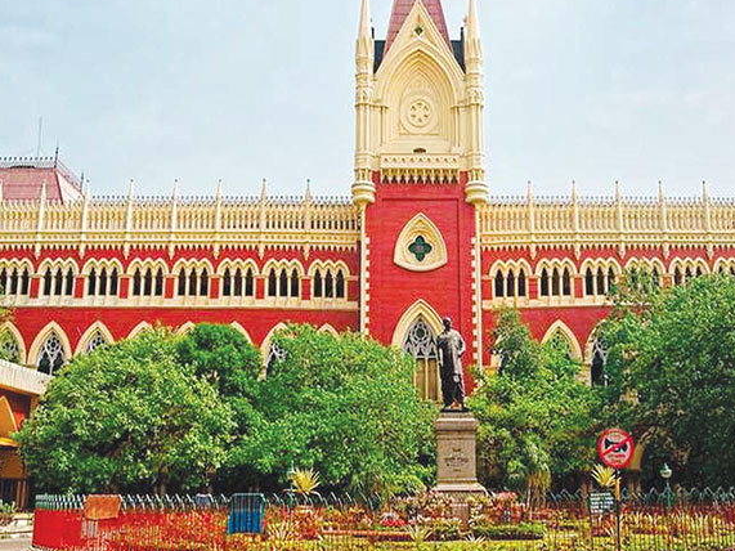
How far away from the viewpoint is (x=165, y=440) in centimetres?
3378

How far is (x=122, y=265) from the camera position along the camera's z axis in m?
46.5

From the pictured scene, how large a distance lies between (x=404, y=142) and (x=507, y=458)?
16882mm

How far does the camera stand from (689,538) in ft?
60.2

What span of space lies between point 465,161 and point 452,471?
24.2 meters

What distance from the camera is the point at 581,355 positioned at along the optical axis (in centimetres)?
4442

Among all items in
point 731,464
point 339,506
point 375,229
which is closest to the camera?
point 339,506

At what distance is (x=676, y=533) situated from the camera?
728 inches

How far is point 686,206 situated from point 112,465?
27.7m

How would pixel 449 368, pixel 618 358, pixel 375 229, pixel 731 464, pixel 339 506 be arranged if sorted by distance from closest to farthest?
pixel 339 506 < pixel 449 368 < pixel 731 464 < pixel 618 358 < pixel 375 229

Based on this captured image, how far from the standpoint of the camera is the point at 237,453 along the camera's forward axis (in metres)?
34.6

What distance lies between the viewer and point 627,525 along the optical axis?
19680 mm

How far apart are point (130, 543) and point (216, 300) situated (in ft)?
87.9

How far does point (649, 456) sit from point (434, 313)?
10879mm

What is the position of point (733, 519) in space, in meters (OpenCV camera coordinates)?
(6.80, 4.54, 18.84)

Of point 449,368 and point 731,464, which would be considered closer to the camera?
point 449,368

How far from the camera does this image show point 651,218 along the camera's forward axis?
45858mm

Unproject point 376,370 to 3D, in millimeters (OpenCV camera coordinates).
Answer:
(326, 3320, 35939)

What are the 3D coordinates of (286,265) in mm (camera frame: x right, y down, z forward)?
(-3637, -443, 45937)

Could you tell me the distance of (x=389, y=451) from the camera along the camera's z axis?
110ft

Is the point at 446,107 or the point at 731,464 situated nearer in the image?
the point at 731,464

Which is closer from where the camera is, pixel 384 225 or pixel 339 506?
pixel 339 506

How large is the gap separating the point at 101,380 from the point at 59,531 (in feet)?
46.3
